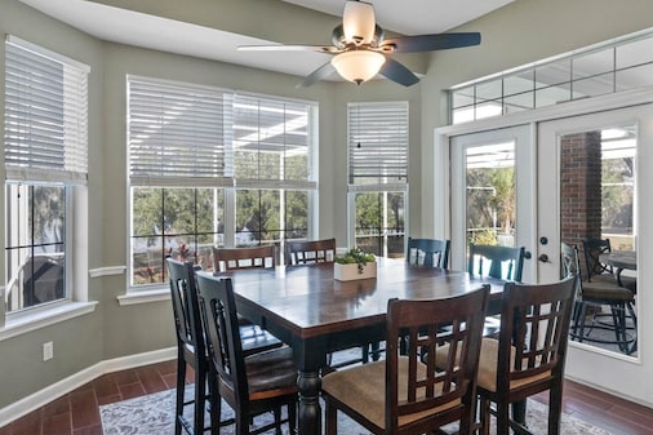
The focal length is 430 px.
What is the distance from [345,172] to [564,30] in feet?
7.99

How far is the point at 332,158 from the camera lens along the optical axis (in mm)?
4696

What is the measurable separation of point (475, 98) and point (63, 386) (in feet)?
13.8

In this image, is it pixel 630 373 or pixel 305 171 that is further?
pixel 305 171

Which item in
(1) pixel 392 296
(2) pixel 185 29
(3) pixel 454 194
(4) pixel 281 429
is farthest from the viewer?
(3) pixel 454 194

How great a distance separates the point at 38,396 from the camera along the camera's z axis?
3.05m

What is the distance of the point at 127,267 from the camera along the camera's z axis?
12.3 ft

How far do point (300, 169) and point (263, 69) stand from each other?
1.09m

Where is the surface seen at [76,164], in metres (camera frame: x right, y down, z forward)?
(-1.93, -0.42, 3.39)

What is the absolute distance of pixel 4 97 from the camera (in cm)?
282

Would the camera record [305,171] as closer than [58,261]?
No

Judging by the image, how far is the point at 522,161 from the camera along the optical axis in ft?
11.8

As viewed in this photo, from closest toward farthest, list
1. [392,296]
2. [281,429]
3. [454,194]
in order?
[392,296]
[281,429]
[454,194]

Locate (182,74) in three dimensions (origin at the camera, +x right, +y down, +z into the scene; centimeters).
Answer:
(-131, -131, 390)

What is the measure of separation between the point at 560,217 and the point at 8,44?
4150 millimetres

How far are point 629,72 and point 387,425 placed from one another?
2.91 metres

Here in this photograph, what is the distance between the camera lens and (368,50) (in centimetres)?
227

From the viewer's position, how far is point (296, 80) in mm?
4506

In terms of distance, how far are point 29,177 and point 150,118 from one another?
1.12 meters

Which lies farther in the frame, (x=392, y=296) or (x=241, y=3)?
(x=241, y=3)

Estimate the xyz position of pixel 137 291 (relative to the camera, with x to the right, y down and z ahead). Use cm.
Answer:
(-164, 64, 382)

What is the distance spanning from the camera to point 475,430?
2.26 metres

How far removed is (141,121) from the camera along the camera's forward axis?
12.3 ft
